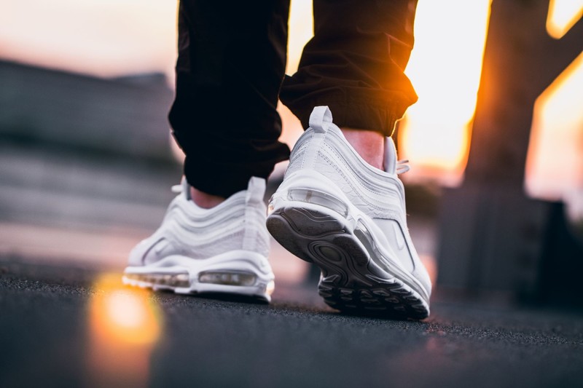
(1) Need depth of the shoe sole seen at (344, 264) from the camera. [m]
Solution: 0.774 meters
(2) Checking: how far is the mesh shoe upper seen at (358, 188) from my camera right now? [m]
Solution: 0.783 meters
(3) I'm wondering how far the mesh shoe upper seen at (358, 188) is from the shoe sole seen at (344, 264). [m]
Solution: 0.072 meters
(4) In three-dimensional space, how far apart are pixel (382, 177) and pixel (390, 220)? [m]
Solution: 0.042 meters
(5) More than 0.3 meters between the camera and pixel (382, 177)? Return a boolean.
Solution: true
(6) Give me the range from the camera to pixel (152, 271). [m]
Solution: 0.912 meters
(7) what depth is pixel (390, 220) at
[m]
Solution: 0.814 meters
